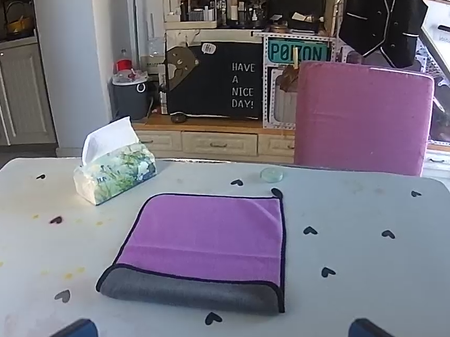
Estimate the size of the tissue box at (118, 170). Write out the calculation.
Physical size ≈ 18.8 cm
Opposite edges: (77, 191), (151, 154)
Apparent size = √((151 − 77)² + (191 − 154)²) = 83 px
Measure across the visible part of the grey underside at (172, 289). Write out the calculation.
Physical size ≈ 27.8 cm
Opposite edges: (104, 280), (278, 303)
Apparent size = √((278 − 104)² + (303 − 280)²) = 176 px
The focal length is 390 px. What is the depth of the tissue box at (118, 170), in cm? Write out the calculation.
Distance from the camera = focal length × physical size ÷ apparent size = 390 × 18.8 ÷ 83 = 88.3 cm
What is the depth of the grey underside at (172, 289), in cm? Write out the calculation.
Distance from the camera = focal length × physical size ÷ apparent size = 390 × 27.8 ÷ 176 = 61.6 cm
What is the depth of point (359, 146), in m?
2.008
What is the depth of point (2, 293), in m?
0.603
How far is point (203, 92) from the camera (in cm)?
232.0
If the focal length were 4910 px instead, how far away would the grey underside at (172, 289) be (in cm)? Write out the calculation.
Distance from the camera = focal length × physical size ÷ apparent size = 4910 × 27.8 ÷ 176 = 775.6 cm
